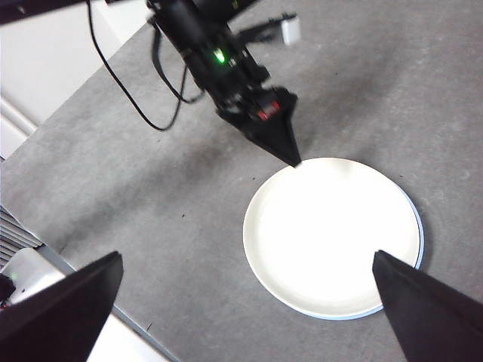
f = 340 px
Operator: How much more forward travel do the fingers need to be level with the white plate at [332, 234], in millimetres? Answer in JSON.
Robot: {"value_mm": 267}
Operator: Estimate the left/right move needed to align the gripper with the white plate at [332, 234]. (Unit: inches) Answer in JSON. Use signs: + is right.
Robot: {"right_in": 4.2}
